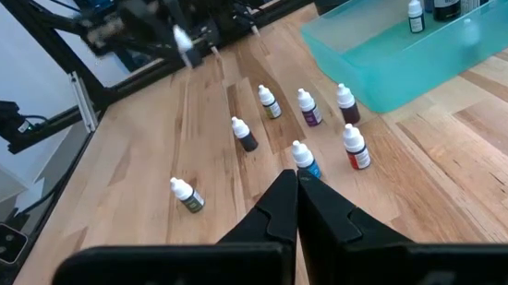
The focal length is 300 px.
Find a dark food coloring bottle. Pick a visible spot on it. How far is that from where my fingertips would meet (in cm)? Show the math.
Where the fingertips would meet: pixel (299, 181), depth ≈ 10.9 cm
Dark food coloring bottle: pixel (243, 134), depth ≈ 36.3 cm
Forward = object depth − fingertip depth = 36.3 − 10.9 = 25.4 cm
Right of the fingertips ≈ -4.3 cm
Down from the fingertips ≈ -1.4 cm
Distance = √(forward² + right² + down²) = √(25.4² + (-4.3)² + (-1.4)²) = 25.8 cm
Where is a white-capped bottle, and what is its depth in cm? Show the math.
Location: (266, 96)
Edge pixels: (260, 85), (277, 118)
Size in the image = √((277 − 260)² + (118 − 85)²) = 37 px
True size ≈ 5.0 cm
Distance from the camera = focal length × true size ÷ size in the image = 300 × 5.0 ÷ 37 = 40.5 cm
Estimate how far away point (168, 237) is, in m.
0.32
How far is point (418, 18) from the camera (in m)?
0.41
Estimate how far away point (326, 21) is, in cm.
44.6
